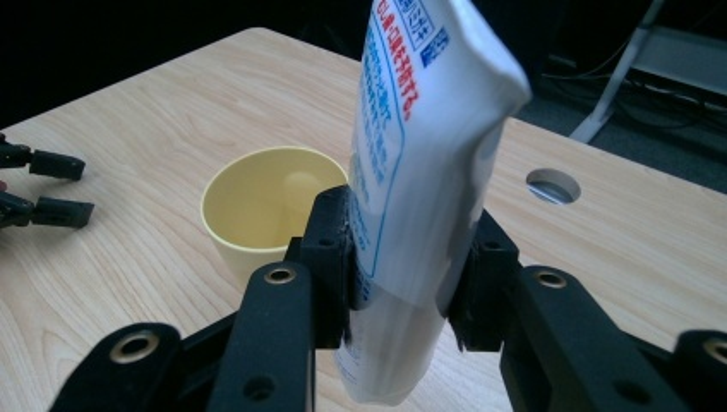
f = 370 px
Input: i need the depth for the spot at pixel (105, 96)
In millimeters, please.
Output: 490 millimeters.
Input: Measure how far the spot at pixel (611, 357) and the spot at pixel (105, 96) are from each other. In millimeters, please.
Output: 601 millimeters.
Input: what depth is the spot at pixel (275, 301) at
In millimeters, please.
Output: 66 millimeters.
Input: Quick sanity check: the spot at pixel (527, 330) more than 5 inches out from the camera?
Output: No.
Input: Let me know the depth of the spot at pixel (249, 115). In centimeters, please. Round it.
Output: 45 centimeters.
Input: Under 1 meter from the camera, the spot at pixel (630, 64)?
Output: No.
